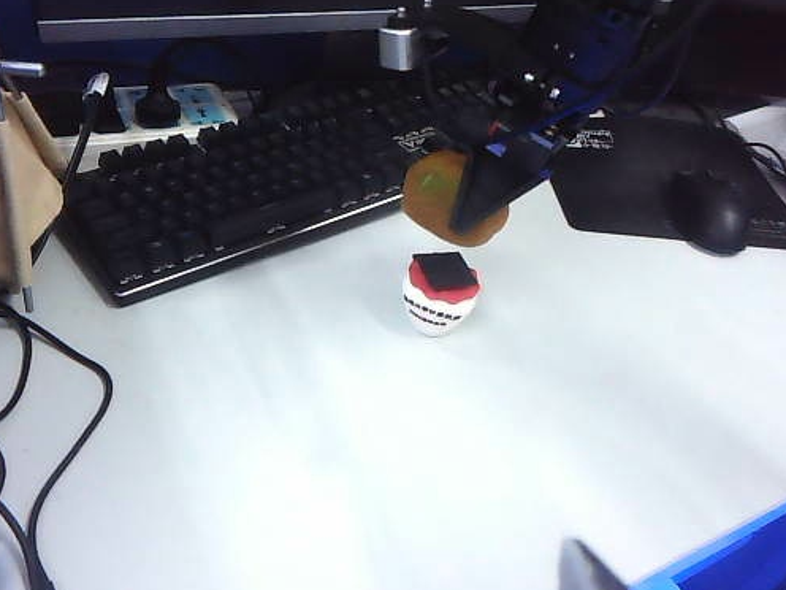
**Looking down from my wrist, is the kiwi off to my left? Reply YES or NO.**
NO.

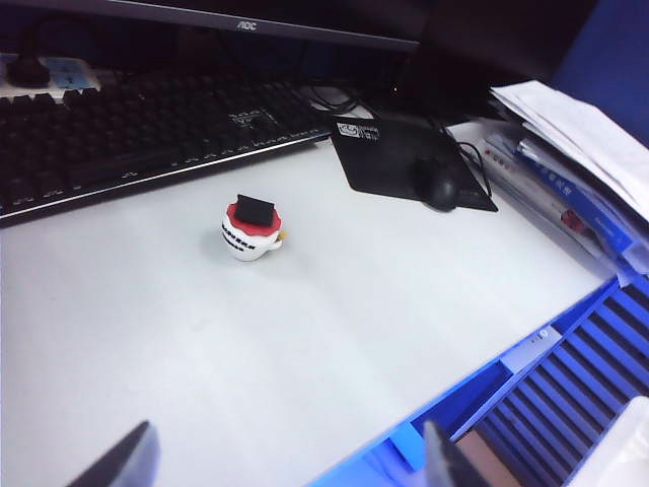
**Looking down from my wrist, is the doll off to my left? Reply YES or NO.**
YES.

